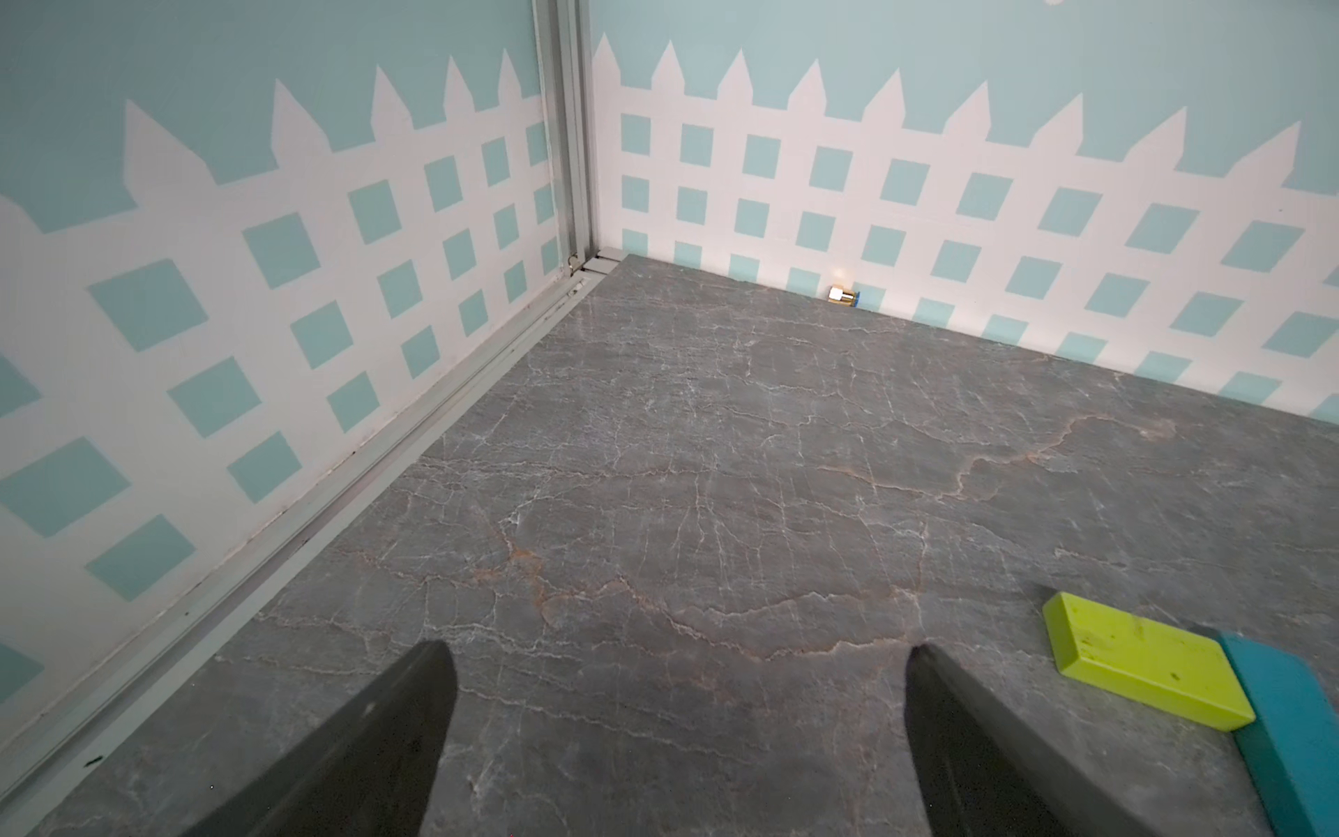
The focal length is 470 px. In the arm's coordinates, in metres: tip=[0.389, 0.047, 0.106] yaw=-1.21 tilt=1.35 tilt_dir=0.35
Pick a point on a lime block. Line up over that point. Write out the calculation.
Lime block: at (1146, 669)
Going straight down, the gripper lands at: (655, 805)
Gap right in the picture ≈ 0.194 m
Gap up in the picture ≈ 0.039 m
Picture right, in the arm's axes = (cos(yaw), sin(yaw)) = (cos(-1.21), sin(-1.21)) = (0.353, -0.936)
Picture up, in the arm's axes = (-sin(yaw), cos(yaw)) = (0.936, 0.353)
Move = gap right * picture right + gap up * picture up = 0.194 * (0.353, -0.936) + 0.039 * (0.936, 0.353) = (0.105, -0.168) m
New position = tip + move = (0.389, 0.047) + (0.105, -0.168) = (0.494, -0.121) m
Length of the move = sqrt(0.105^2 + (-0.168)^2) = 0.198 m
Lined up to begin with (within 0.02 m)? 0.198 >= 0.02, so no
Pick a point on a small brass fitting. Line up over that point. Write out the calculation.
Small brass fitting: at (842, 296)
Going straight down, the gripper lands at: (655, 805)
Gap right in the picture ≈ 0.163 m
Gap up in the picture ≈ 0.355 m
Picture right, in the arm's axes = (cos(yaw), sin(yaw)) = (cos(-1.21), sin(-1.21)) = (0.353, -0.936)
Picture up, in the arm's axes = (-sin(yaw), cos(yaw)) = (0.936, 0.353)
Move = gap right * picture right + gap up * picture up = 0.163 * (0.353, -0.936) + 0.355 * (0.936, 0.353) = (0.390, -0.027) m
New position = tip + move = (0.389, 0.047) + (0.390, -0.027) = (0.779, 0.020) m
Length of the move = sqrt(0.390^2 + (-0.027)^2) = 0.391 m
Lined up to begin with (within 0.02 m)? 0.391 >= 0.02, so no
